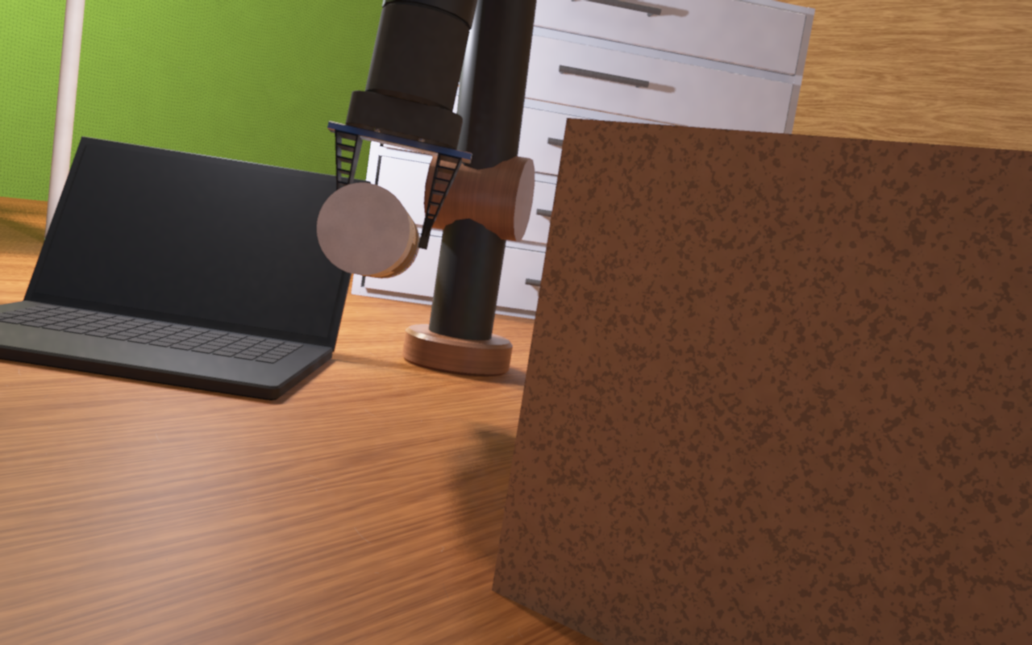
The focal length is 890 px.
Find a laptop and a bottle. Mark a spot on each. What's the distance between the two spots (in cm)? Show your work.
Laptop: pixel (182, 273), depth ~ 93.2 cm
Bottle: pixel (368, 231), depth ~ 58.2 cm
Offset in the image plane ~ 25.1 cm
Depth offset = 93.2 - 58.2 = 35.0 cm
Total distance = sqrt(offset in the image plane**2 + depth offset**2) = sqrt(25.1**2 + 35.0**2) = 43.1 cm
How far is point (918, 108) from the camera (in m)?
2.808
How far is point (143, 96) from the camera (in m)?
2.821
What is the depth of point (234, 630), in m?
0.347
